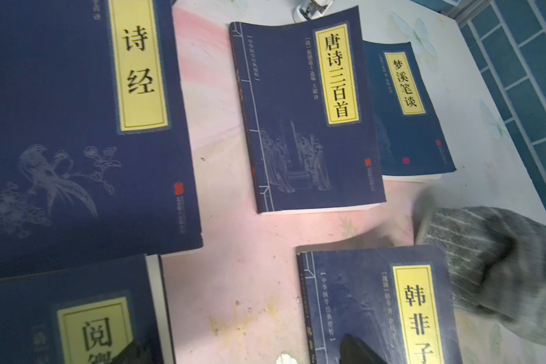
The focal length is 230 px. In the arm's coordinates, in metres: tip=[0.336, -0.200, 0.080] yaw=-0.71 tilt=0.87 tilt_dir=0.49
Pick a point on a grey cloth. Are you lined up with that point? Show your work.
Grey cloth: pixel (508, 255)
Going straight down, the gripper lands at: (205, 323)
Offset right in the picture: about 0.280 m
Offset up in the picture: about 0.049 m
Picture right, in the arm's axes = (cos(yaw), sin(yaw)) = (cos(-0.71), sin(-0.71)) = (0.758, -0.652)
Picture up, in the arm's axes = (-sin(yaw), cos(yaw)) = (0.652, 0.758)
Move = offset right * picture right + offset up * picture up = 0.280 * (0.758, -0.652) + 0.049 * (0.652, 0.758) = (0.244, -0.145) m
Goal = tip + move = (0.336, -0.200) + (0.244, -0.145) = (0.580, -0.345) m
Length of the move = sqrt(0.244^2 + (-0.145)^2) = 0.284 m
Lined up (within 0.02 m)? 0.284 >= 0.02, so no
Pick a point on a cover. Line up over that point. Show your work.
Cover: pixel (301, 67)
Going straight down, the gripper lands at: (205, 323)
Offset right in the picture: about 0.077 m
Offset up in the picture: about 0.213 m
Picture right, in the arm's axes = (cos(yaw), sin(yaw)) = (cos(-0.71), sin(-0.71)) = (0.758, -0.652)
Picture up, in the arm's axes = (-sin(yaw), cos(yaw)) = (0.652, 0.758)
Move = offset right * picture right + offset up * picture up = 0.077 * (0.758, -0.652) + 0.213 * (0.652, 0.758) = (0.197, 0.111) m
Goal = tip + move = (0.336, -0.200) + (0.197, 0.111) = (0.533, -0.089) m
Length of the move = sqrt(0.197^2 + 0.111^2) = 0.226 m
Lined up to begin with (within 0.02 m)? 0.226 >= 0.02, so no
